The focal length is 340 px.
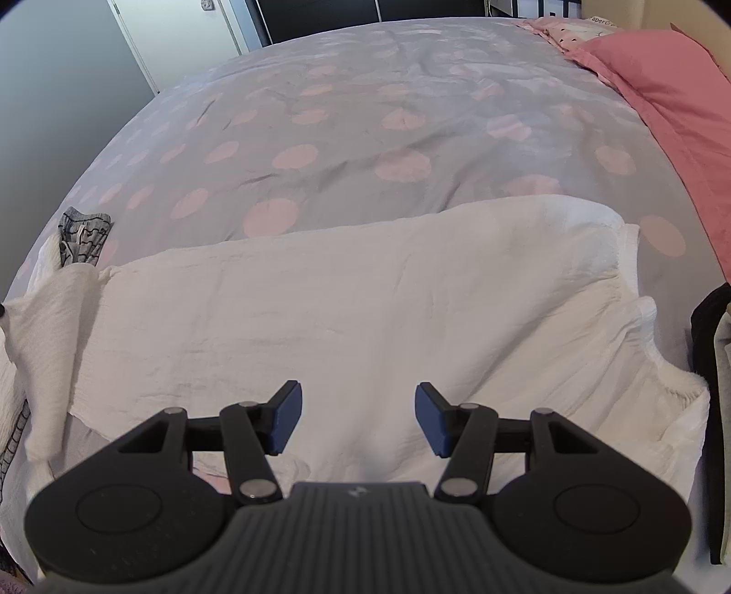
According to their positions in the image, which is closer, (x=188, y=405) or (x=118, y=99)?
(x=188, y=405)

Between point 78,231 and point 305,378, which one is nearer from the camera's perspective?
point 305,378

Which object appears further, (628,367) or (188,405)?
(188,405)

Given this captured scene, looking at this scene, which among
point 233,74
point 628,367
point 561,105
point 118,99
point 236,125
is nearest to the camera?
point 628,367

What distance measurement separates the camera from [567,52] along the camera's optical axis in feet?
1.926

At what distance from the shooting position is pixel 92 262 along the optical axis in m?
0.439

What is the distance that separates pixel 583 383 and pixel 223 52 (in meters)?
2.563

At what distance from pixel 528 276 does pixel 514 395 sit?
11.5cm

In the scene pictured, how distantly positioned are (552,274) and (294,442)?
0.273 metres

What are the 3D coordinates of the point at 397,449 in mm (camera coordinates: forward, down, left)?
(237, 103, -27)

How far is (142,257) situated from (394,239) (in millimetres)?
355

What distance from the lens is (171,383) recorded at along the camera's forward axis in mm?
299

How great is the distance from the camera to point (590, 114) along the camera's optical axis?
1.409 ft

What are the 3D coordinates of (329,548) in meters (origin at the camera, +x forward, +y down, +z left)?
(0.042, 0.036, 0.005)

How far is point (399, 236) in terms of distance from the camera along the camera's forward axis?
34.5 centimetres

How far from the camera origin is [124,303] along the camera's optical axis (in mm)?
377

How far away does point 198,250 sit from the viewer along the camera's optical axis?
0.395 m

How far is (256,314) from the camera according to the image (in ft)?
1.069

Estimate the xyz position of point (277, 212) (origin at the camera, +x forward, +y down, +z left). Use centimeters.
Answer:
(40.2, -11.8, 10.3)

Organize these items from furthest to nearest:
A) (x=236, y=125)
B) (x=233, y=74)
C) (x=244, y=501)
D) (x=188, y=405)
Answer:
1. (x=233, y=74)
2. (x=236, y=125)
3. (x=188, y=405)
4. (x=244, y=501)

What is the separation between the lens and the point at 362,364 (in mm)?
279

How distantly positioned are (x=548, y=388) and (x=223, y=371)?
0.281 meters

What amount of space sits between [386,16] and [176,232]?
80.64 inches
